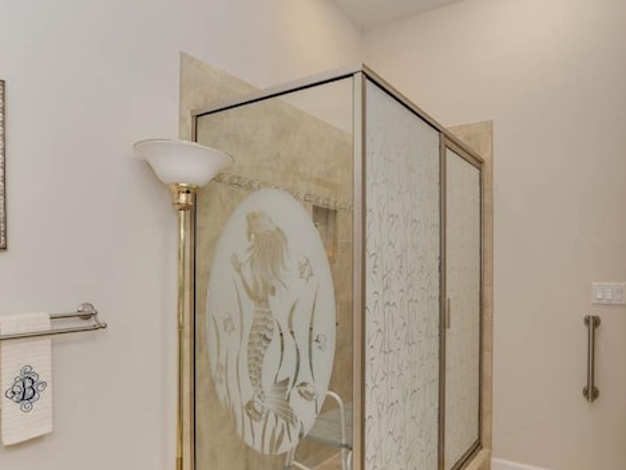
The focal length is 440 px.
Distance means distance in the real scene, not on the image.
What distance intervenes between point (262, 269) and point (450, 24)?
2.20 meters

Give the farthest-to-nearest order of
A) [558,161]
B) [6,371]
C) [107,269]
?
[558,161], [107,269], [6,371]

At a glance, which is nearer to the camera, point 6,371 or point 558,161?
point 6,371

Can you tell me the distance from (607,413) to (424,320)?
128cm

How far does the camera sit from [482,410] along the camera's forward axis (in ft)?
8.67

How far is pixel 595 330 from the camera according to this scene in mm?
2360

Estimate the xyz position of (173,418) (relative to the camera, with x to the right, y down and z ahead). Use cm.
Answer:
(-57, 75, 180)

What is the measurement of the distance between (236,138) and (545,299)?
1.94m

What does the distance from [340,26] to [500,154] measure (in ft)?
4.44

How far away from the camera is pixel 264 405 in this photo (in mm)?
1689

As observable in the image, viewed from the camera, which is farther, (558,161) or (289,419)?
(558,161)

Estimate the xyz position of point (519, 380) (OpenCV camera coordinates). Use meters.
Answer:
(1.23, 0.87, 2.56)

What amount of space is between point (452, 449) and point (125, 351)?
1.71 metres

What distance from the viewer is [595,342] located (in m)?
2.36

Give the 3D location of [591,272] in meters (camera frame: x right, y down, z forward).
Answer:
(1.54, 0.21, 2.39)

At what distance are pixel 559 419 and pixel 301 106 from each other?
223 centimetres

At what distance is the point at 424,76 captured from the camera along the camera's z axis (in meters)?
2.98

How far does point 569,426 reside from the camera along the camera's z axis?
7.91 ft

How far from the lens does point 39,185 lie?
1.43 meters

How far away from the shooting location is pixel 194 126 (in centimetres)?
191

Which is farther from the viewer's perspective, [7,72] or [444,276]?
[444,276]

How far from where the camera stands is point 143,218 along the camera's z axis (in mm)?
1718

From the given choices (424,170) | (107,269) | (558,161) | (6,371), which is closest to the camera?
(6,371)
